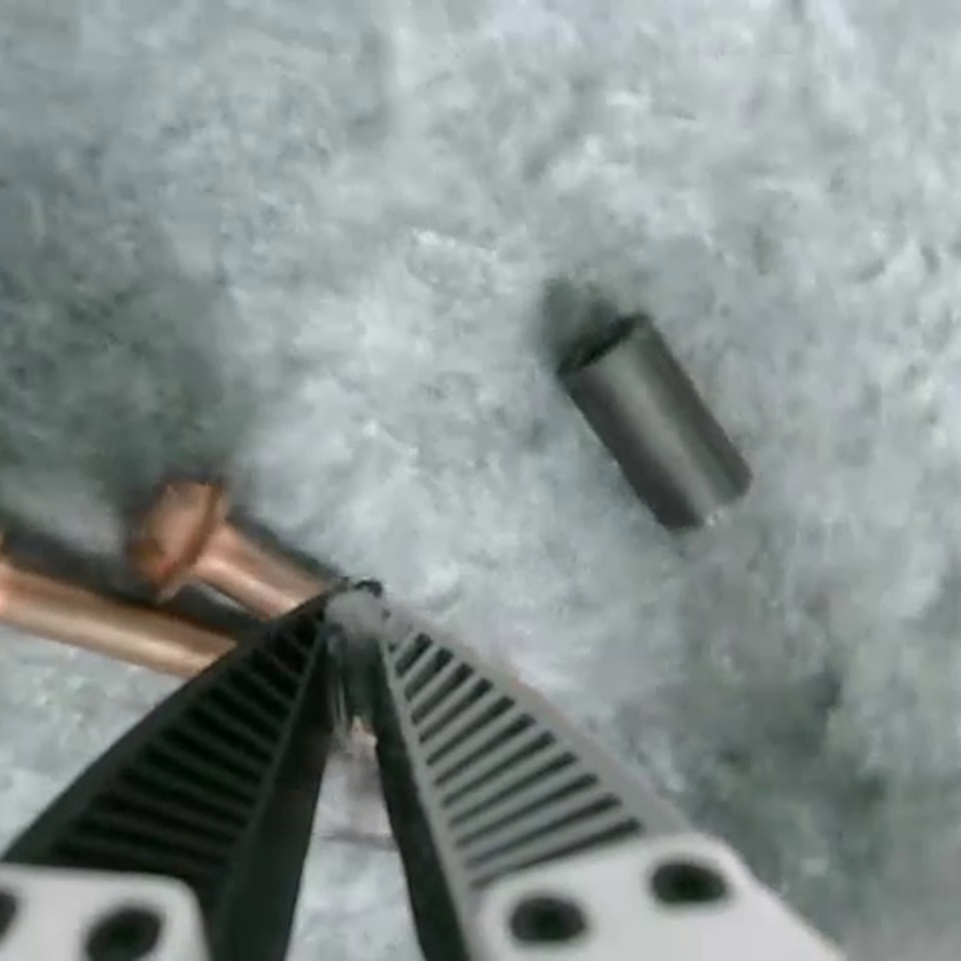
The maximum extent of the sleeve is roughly 3.9 cm.
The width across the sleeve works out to 1.7 cm.
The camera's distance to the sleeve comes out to 14.4 cm.
